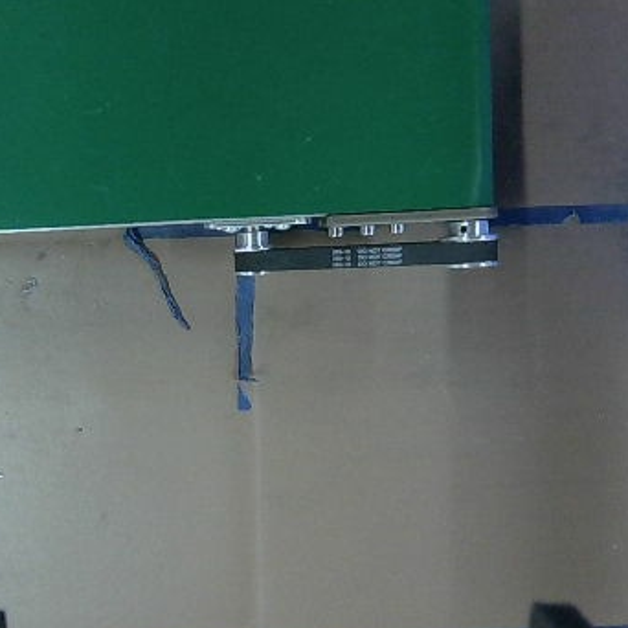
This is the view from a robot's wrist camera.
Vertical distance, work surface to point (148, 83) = 2.7 inches.
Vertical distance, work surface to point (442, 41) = 2.6 inches.
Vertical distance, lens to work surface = 18.1 inches.
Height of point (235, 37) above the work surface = 2.6 inches.
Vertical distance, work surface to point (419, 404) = 0.0 inches.
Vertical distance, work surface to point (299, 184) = 2.7 inches.
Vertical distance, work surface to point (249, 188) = 2.7 inches.
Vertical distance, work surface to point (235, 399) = 0.0 inches.
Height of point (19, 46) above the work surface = 2.6 inches.
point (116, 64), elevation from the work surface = 2.6 inches.
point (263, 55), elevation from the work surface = 2.6 inches.
